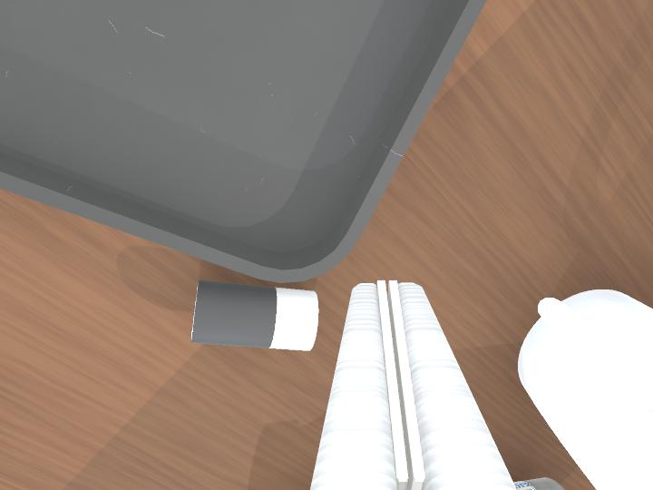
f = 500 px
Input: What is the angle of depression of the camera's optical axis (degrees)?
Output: 65
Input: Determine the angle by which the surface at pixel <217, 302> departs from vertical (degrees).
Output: 41
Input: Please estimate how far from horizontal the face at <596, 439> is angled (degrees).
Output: 90
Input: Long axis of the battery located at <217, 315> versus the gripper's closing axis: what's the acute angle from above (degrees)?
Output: 13
